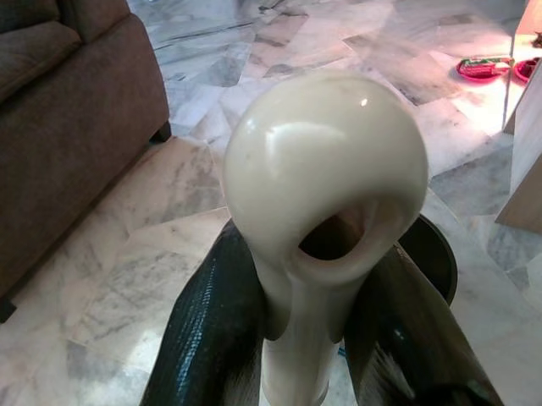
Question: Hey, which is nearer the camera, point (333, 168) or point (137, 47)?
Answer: point (333, 168)

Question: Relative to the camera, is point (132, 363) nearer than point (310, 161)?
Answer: No

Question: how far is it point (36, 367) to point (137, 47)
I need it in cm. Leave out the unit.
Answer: 88.6

